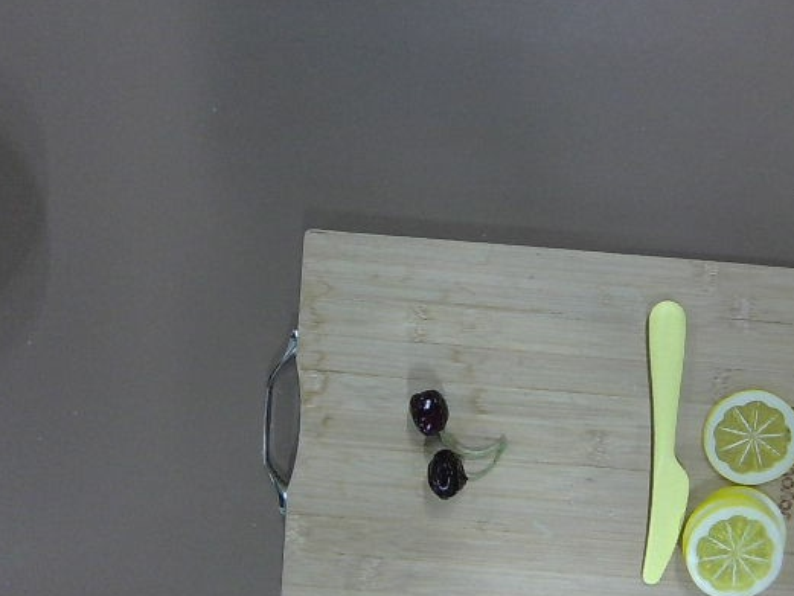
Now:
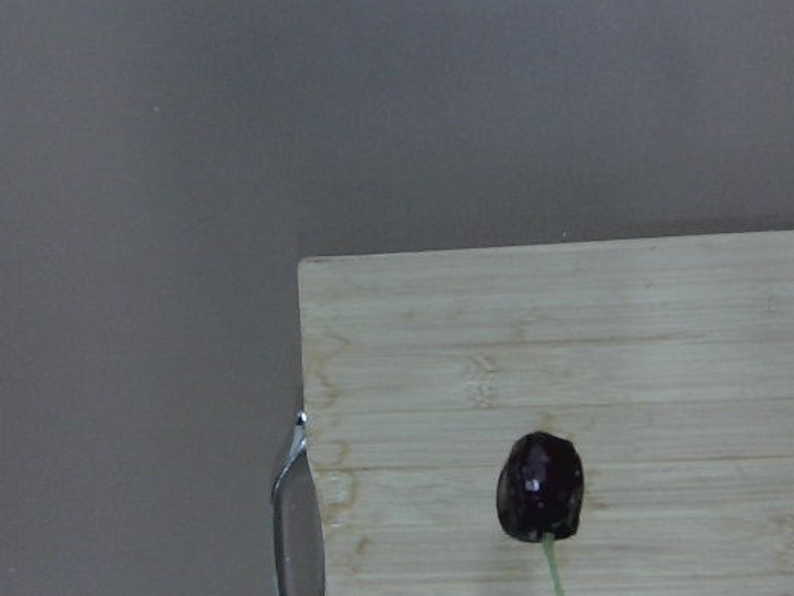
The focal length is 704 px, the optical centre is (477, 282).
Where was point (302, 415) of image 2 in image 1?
[296, 332]
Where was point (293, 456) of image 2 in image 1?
[286, 357]
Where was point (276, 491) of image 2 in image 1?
[271, 379]
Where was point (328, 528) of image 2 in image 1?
[304, 407]
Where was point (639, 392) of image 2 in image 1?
[516, 344]
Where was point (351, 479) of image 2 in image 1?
[324, 377]
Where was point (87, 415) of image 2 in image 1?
[145, 314]
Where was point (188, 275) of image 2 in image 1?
[226, 228]
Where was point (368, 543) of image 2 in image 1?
[329, 419]
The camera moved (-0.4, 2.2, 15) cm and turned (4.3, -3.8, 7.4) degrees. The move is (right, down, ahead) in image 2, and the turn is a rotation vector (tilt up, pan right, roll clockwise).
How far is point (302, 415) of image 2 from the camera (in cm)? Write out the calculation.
In image 1: (296, 332)
Lens distortion: small
Without the rotation = (296, 332) rotated by (-4.3, 3.8, -7.4) degrees = (355, 404)
Disparity in x = 355 - 302 = 53 px
Pixels from centre = 355 - 477 = -122 px
Depth = (focal length * move right - pixels from centre * move ahead) / disparity = (704 * (-0.4) - (-122) * 15) / 53 = (-281.6 - (-1830)) / 53 = 1548.4 / 53 = 29.2 cm
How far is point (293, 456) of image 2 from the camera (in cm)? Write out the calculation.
In image 1: (286, 357)
Lens distortion: small
Without the rotation = (286, 357) rotated by (-4.3, 3.8, -7.4) degrees = (348, 430)
Disparity in x = 348 - 293 = 55 px
Pixels from centre = 348 - 477 = -129 px
Depth = (focal length * move right - pixels from centre * move ahead) / disparity = (704 * (-0.4) - (-129) * 15) / 55 = (-281.6 - (-1935)) / 55 = 1653.4 / 55 = 30.1 cm
